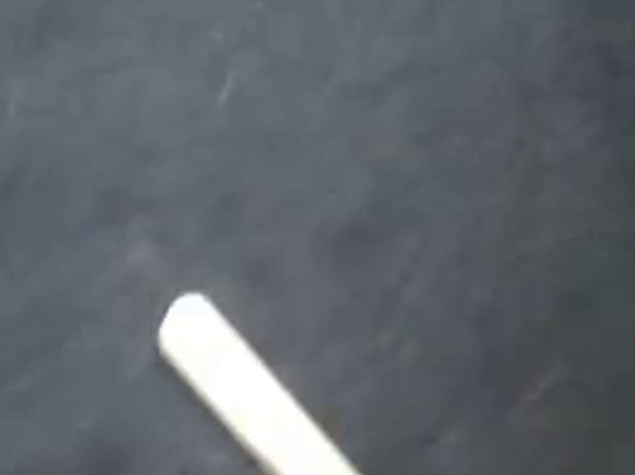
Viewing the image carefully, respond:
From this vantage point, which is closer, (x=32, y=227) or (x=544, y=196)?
(x=32, y=227)

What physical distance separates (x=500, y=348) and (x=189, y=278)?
4.3cm

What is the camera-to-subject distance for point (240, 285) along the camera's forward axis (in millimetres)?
134

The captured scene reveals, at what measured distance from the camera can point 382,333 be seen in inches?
5.50

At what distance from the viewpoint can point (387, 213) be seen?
142mm

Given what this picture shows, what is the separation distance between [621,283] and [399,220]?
0.035m

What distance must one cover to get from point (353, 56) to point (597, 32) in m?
0.039

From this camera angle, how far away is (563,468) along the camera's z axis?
5.74 inches

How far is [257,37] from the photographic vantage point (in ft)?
0.457

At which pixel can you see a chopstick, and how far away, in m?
(257, 418), 0.130 m

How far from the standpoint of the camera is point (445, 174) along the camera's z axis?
146 millimetres

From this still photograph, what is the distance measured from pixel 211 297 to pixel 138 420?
0.055 ft

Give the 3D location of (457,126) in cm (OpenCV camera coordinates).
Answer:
(1.9, -1.5, 14.8)

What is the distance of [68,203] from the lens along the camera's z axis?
12.8cm

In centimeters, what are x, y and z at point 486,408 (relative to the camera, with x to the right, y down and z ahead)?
(2.2, 2.3, 14.3)

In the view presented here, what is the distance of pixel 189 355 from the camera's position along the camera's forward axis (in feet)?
0.424
